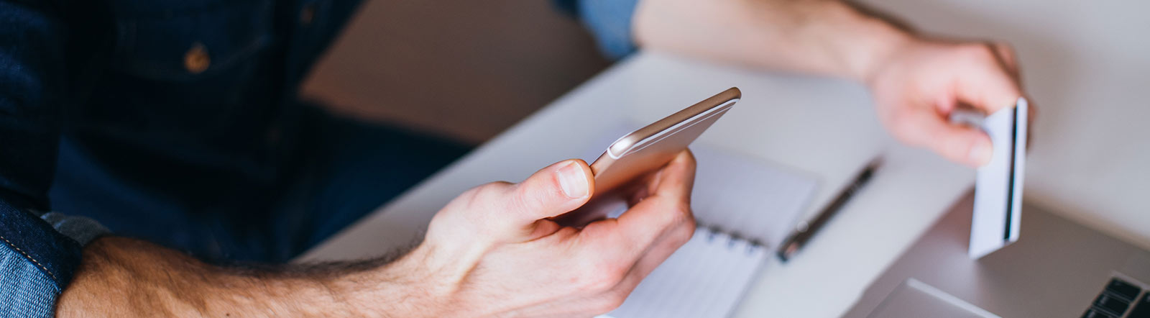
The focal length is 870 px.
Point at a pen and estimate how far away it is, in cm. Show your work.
Location: (825, 214)
Endpoints: (779, 257), (881, 159)
Apparent size = √((881 - 779)² + (257 - 159)²) = 141 px
Real size ≈ 8.7 cm
Distance from the camera = focal length × real size / apparent size = 870 × 8.7 / 141 = 53.7 cm
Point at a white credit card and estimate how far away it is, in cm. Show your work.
Location: (1000, 182)
Endpoints: (987, 254), (1019, 98)
Apparent size = √((1019 - 987)² + (254 - 98)²) = 159 px
Real size ≈ 8.7 cm
Distance from the camera = focal length × real size / apparent size = 870 × 8.7 / 159 = 47.6 cm
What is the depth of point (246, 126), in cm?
71.0
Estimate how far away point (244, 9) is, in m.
0.629
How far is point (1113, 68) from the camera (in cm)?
65.2
